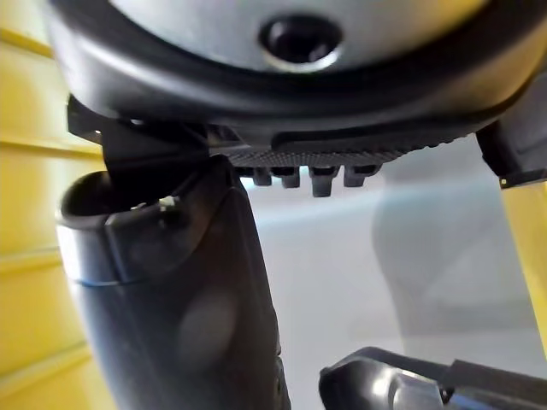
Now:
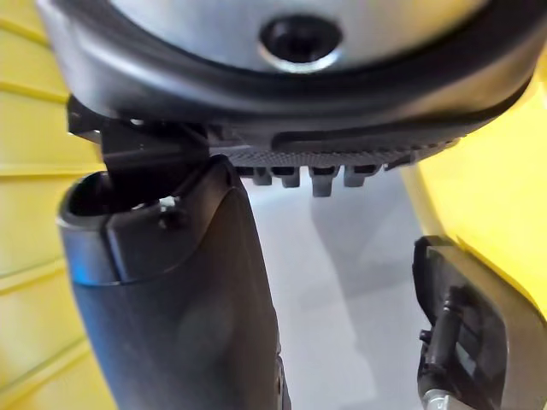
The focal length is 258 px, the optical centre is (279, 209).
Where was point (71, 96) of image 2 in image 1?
on the gripper
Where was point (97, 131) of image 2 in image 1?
on the gripper
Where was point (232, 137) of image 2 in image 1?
on the gripper
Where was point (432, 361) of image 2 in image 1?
out of view
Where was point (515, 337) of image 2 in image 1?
out of view
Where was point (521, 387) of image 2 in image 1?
out of view
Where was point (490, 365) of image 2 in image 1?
out of view
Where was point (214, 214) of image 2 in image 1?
on the gripper
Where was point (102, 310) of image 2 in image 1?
on the gripper
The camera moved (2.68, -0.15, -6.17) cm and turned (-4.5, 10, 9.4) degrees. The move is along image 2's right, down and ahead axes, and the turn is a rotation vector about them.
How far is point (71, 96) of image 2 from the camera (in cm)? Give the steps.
Same point in image 1: it moves with the camera, so can't triangulate
Estimated depth: about 6.4 cm
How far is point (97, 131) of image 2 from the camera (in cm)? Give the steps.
Same point in image 1: it moves with the camera, so can't triangulate
Estimated depth: about 6.2 cm
